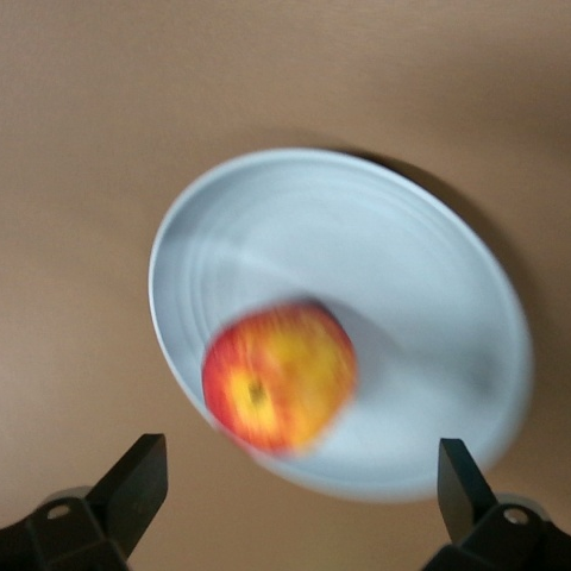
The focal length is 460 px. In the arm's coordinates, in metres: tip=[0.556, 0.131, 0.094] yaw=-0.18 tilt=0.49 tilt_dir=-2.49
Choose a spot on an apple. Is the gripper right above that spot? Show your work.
Apple: pixel (278, 369)
Spot straight below the gripper: (349, 376)
Offset right in the picture ≈ -0.026 m
Offset up in the picture ≈ 0.010 m
Picture right, in the arm's axes = (cos(yaw), sin(yaw)) = (cos(-0.18), sin(-0.18)) = (0.984, -0.179)
Picture up, in the arm's axes = (-sin(yaw), cos(yaw)) = (0.179, 0.984)
Move = offset right * picture right + offset up * picture up = -0.026 * (0.984, -0.179) + 0.010 * (0.179, 0.984) = (-0.024, 0.014) m
Target = tip + move = (0.556, 0.131) + (-0.024, 0.014) = (0.532, 0.145) m
Distance to move = sqrt((-0.024)^2 + 0.014^2) = 0.028 m
Lined up (within 0.02 m)? 0.028 >= 0.02, so no
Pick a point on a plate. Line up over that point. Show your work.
Plate: pixel (282, 225)
Spot straight below the gripper: (349, 376)
Offset right in the picture ≈ -0.047 m
Offset up in the picture ≈ 0.057 m
Picture right, in the arm's axes = (cos(yaw), sin(yaw)) = (cos(-0.18), sin(-0.18)) = (0.984, -0.179)
Picture up, in the arm's axes = (-sin(yaw), cos(yaw)) = (0.179, 0.984)
Move = offset right * picture right + offset up * picture up = -0.047 * (0.984, -0.179) + 0.057 * (0.179, 0.984) = (-0.036, 0.065) m
Target = tip + move = (0.556, 0.131) + (-0.036, 0.065) = (0.520, 0.196) m
Distance to move = sqrt((-0.036)^2 + 0.065^2) = 0.074 m
Lined up to begin with (within 0.02 m)? 0.074 >= 0.02, so no
